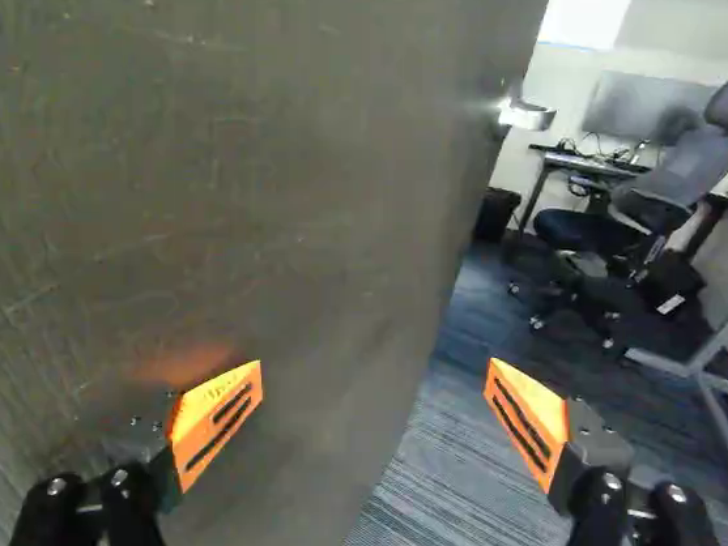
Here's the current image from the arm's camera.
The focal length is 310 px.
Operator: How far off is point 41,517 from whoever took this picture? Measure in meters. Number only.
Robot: 0.08
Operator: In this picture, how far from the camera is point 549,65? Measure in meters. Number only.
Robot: 2.30
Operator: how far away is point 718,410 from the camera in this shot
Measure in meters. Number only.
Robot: 1.18
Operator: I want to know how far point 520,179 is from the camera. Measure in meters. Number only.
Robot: 2.67
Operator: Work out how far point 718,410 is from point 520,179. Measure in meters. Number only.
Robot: 2.00
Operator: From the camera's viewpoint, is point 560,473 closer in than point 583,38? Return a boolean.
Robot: True
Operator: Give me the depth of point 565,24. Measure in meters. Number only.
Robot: 2.19
